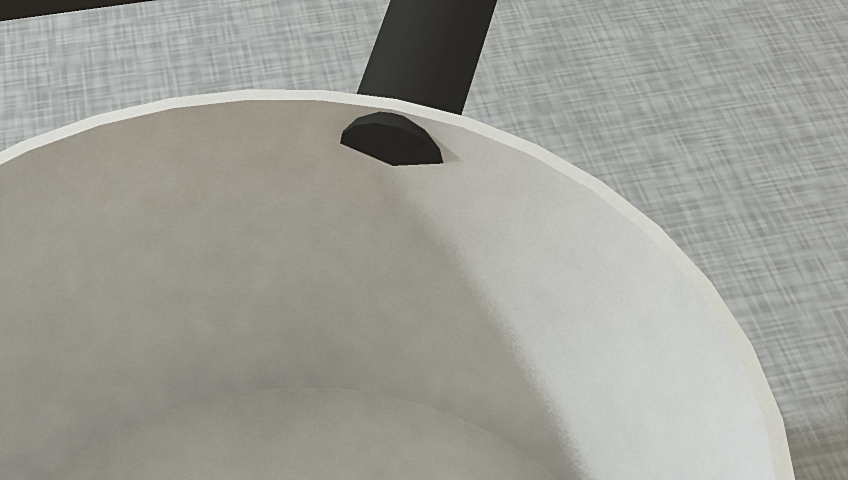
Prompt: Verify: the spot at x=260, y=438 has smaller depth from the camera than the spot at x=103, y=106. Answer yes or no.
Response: yes

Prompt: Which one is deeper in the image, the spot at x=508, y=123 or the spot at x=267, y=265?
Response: the spot at x=508, y=123

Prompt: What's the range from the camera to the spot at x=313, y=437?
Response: 13.0 in

